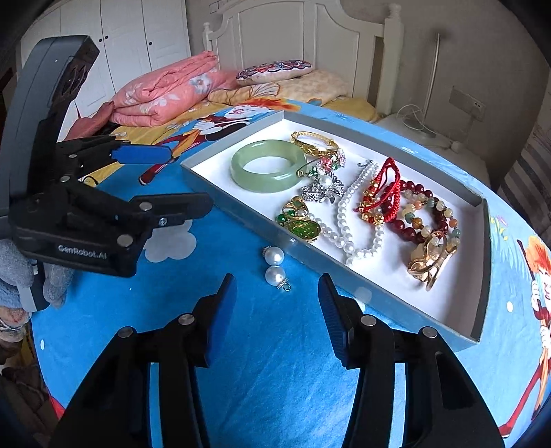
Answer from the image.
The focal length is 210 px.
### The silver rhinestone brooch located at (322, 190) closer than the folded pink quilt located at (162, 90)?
yes

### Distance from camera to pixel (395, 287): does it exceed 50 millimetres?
yes

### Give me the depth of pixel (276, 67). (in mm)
Maybe 734 millimetres.

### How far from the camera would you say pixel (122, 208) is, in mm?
It's about 81 millimetres away.

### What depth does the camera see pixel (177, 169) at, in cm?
I'd estimate 24.4 centimetres.

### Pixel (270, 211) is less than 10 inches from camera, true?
yes

